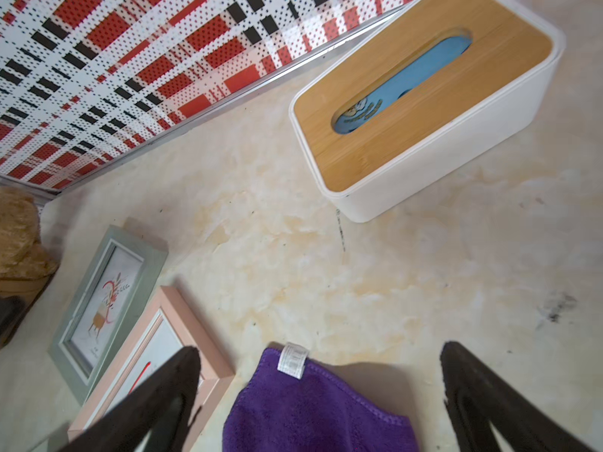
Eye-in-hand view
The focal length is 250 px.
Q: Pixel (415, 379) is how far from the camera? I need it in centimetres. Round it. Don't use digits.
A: eighteen centimetres
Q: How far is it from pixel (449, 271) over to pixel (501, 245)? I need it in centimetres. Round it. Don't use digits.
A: four centimetres
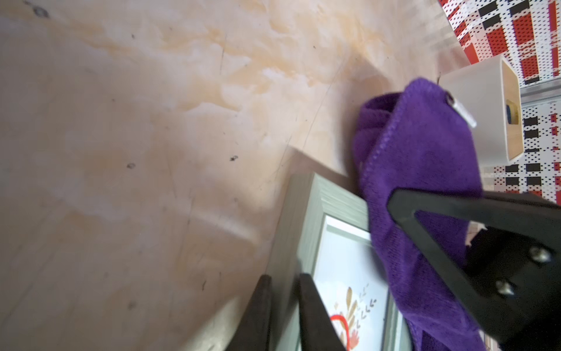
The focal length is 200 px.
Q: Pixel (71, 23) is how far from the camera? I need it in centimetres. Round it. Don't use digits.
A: seven centimetres
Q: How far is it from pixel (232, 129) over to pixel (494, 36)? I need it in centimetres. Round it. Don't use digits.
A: sixty-one centimetres
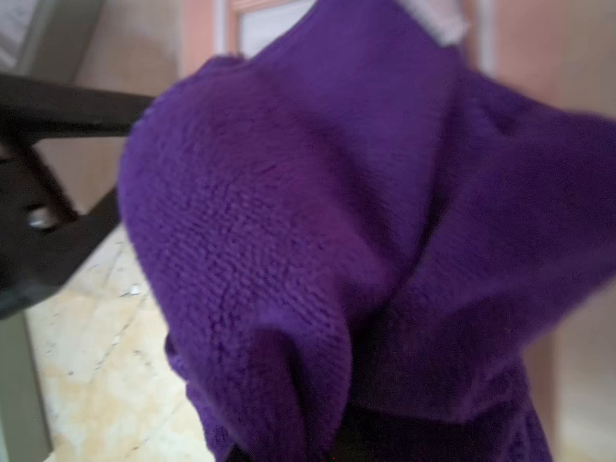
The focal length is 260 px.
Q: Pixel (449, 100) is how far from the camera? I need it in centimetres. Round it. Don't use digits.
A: ten centimetres
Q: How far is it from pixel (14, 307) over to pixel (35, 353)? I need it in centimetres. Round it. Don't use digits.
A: fifteen centimetres
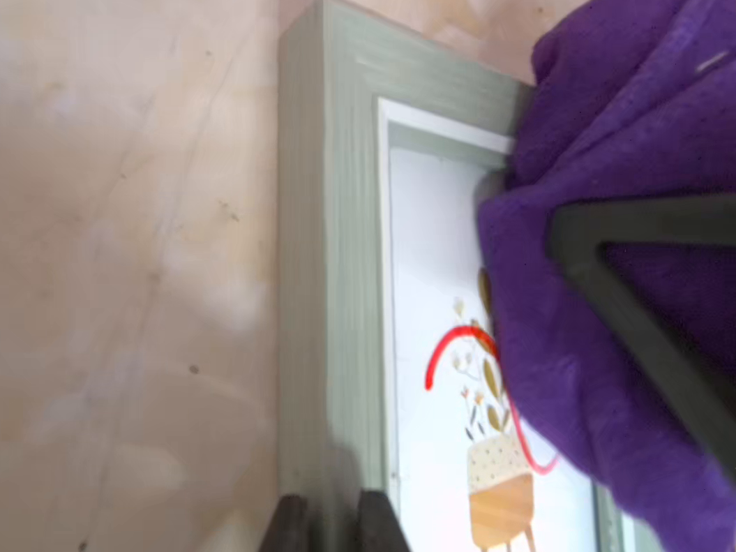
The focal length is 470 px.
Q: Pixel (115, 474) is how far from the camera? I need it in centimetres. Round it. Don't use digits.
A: nine centimetres
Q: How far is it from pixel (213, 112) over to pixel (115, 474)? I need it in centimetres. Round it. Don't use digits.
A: seven centimetres
